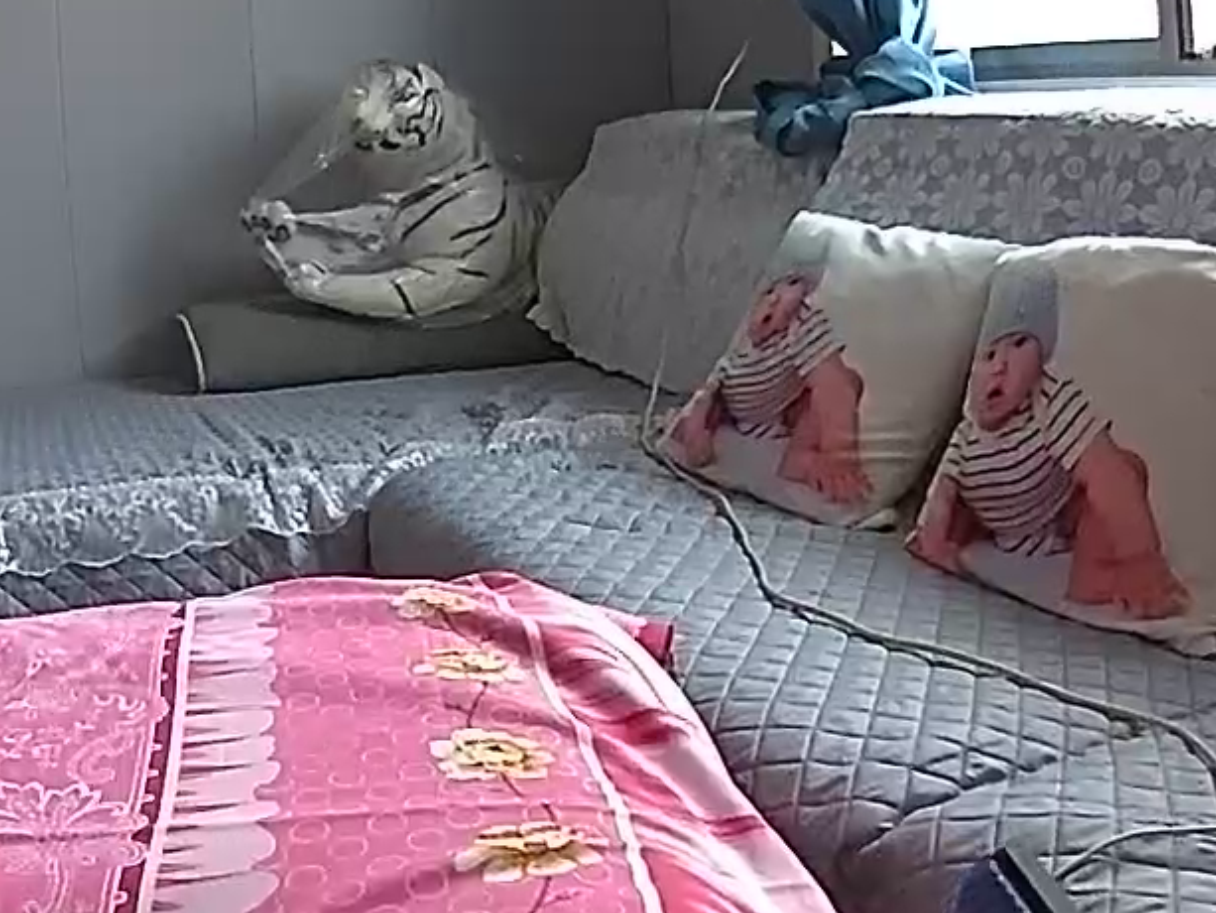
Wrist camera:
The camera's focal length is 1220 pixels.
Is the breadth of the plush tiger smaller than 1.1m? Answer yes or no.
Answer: Yes.
